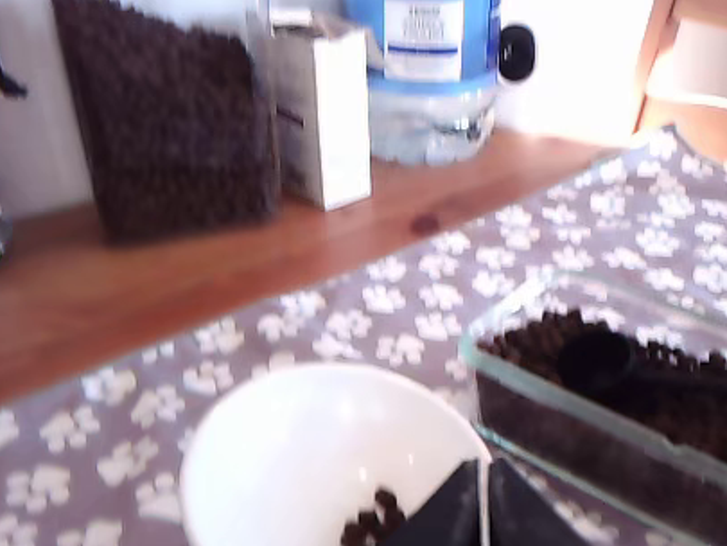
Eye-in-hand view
The vector from the food bowl near 327,505 to the spot at 431,482 has a length of 4.6cm.
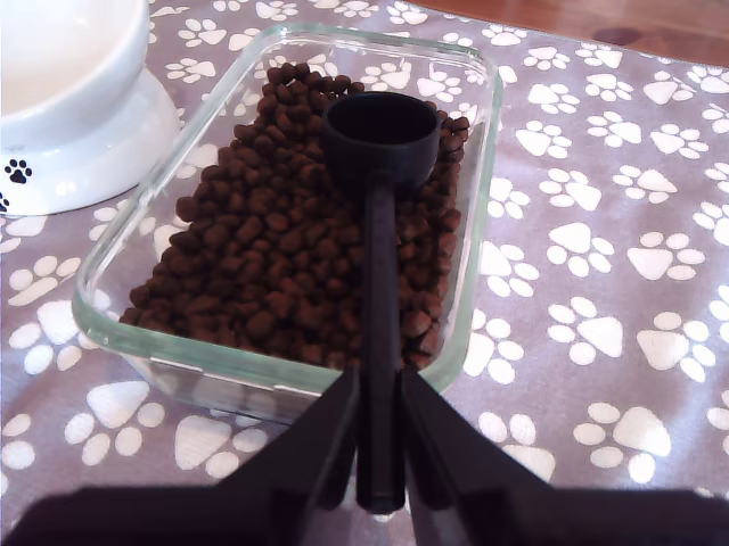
The vector from the cat food near 275,261 to the spot at 483,29 has a length of 29.0cm.
